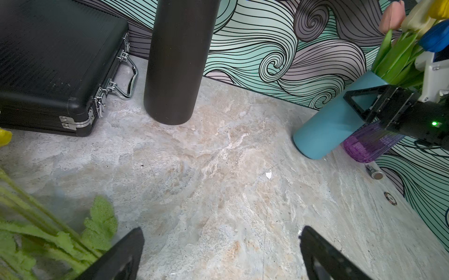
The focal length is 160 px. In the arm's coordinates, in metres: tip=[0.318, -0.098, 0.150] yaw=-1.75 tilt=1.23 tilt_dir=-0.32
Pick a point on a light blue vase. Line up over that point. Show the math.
Light blue vase: at (335, 121)
Where the gripper would land: (178, 264)
Error right in the picture: about 0.310 m
Error up in the picture: about 0.262 m
Picture right, in the arm's axes = (cos(yaw), sin(yaw)) = (cos(-1.75), sin(-1.75)) = (-0.178, -0.984)
Picture up, in the arm's axes = (-sin(yaw), cos(yaw)) = (0.984, -0.178)
Move = error right * picture right + error up * picture up = 0.310 * (-0.178, -0.984) + 0.262 * (0.984, -0.178) = (0.203, -0.352) m
Target = tip + move = (0.318, -0.098) + (0.203, -0.352) = (0.521, -0.450) m
Length of the move = sqrt(0.203^2 + (-0.352)^2) = 0.406 m
Lined up already (within 0.02 m)? 0.406 >= 0.02, so no
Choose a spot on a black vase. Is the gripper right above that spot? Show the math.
Black vase: at (184, 20)
Where the gripper would land: (178, 264)
Error right in the picture: about -0.062 m (as if seen from straight overhead; perspective puts the point's pixel right of the landing spot)
Error up in the picture: about 0.221 m
Picture right, in the arm's axes = (cos(yaw), sin(yaw)) = (cos(-1.75), sin(-1.75)) = (-0.178, -0.984)
Picture up, in the arm's axes = (-sin(yaw), cos(yaw)) = (0.984, -0.178)
Move = error right * picture right + error up * picture up = -0.062 * (-0.178, -0.984) + 0.221 * (0.984, -0.178) = (0.228, 0.022) m
Target = tip + move = (0.318, -0.098) + (0.228, 0.022) = (0.546, -0.076) m
Length of the move = sqrt(0.228^2 + 0.022^2) = 0.229 m
Lined up (within 0.02 m)? 0.229 >= 0.02, so no
